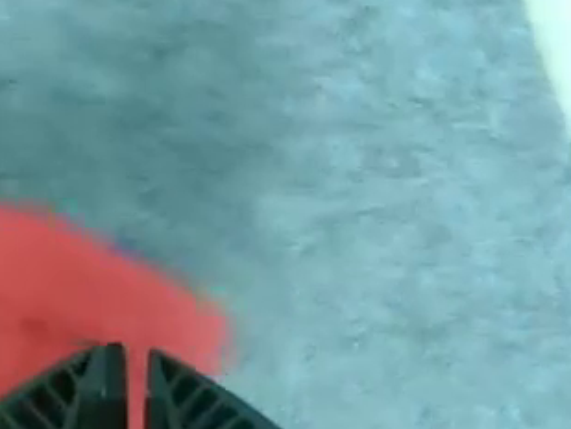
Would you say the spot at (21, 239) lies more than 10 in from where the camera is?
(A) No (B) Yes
(A)
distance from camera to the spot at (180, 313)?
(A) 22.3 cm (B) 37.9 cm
(A)
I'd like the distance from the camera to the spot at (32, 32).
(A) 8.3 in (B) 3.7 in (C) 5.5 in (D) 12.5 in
(A)
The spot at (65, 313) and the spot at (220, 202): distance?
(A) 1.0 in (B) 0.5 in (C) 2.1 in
(C)
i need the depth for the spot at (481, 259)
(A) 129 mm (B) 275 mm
(B)
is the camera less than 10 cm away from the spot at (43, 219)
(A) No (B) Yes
(A)
